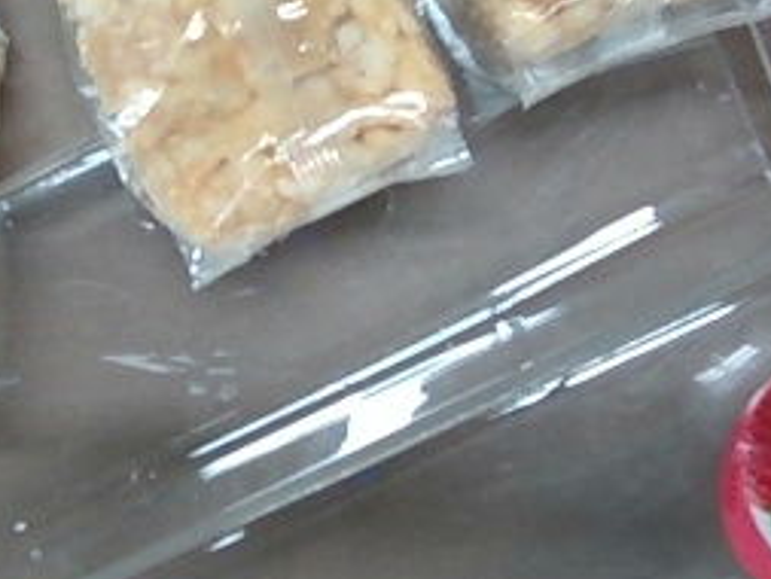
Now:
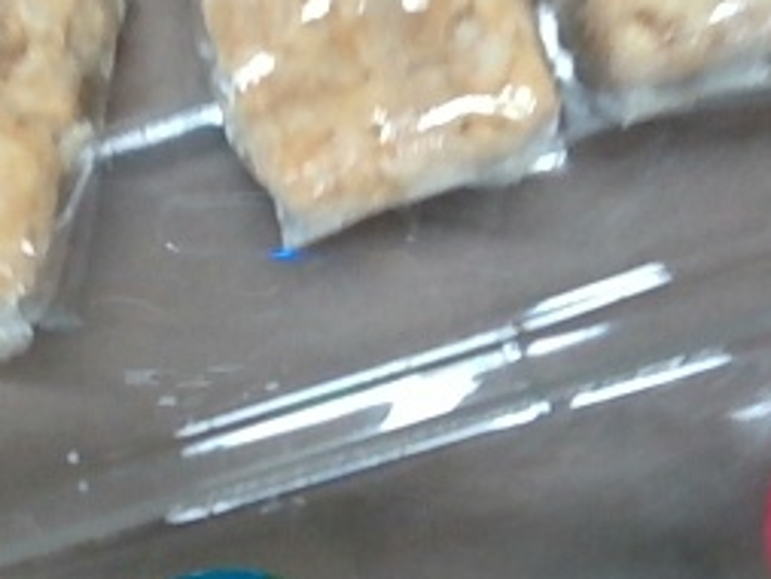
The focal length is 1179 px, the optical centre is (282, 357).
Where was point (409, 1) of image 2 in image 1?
[286, 11]
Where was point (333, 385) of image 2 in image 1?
[277, 414]
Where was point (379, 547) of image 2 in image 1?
[349, 568]
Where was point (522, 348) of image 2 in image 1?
[464, 348]
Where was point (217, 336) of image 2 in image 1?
[151, 378]
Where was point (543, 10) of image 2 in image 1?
out of view
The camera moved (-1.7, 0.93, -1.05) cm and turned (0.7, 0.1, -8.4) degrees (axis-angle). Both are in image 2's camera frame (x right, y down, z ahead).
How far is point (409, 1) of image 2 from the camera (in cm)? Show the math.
Same point in image 1: (286, 11)
Lens distortion: small
With the camera's turn undone = (286, 11) rotated by (-0.7, -0.1, 8.4) degrees = (333, 31)
Parallax in x = 333 − 409 = -76 px
Pixels from centre = 333 − 282 = 51 px
Depth = (focal length × move right − pixels from centre × move ahead) ÷ parallax = (1179 × (-1.7) − 51 × (-1.05)) ÷ (-76) = (-2004.3 − (-53.55)) ÷ (-76) = -1950.75 ÷ (-76) = 25.7 cm
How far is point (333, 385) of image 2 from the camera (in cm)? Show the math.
Same point in image 1: (277, 414)
Lens distortion: small
With the camera's turn undone = (277, 414) rotated by (-0.7, -0.1, 8.4) degrees = (266, 427)
Parallax in x = 266 − 333 = -67 px
Pixels from centre = 266 − 282 = -16 px
Depth = (focal length × move right − pixels from centre × move ahead) ÷ parallax = (1179 × (-1.7) − (-16) × (-1.05)) ÷ (-67) = (-2004.3 − 16.8) ÷ (-67) = -2021.1 ÷ (-67) = 30.2 cm
